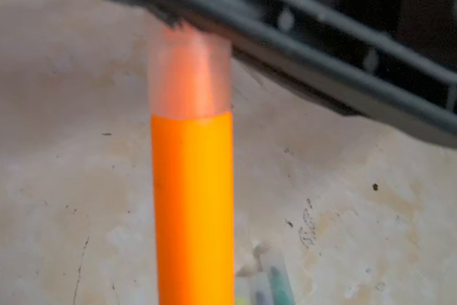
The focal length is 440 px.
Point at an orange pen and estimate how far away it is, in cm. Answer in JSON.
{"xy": [190, 119], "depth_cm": 7.0}
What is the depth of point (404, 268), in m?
0.339
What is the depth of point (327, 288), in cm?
30.0
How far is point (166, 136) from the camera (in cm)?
7.1
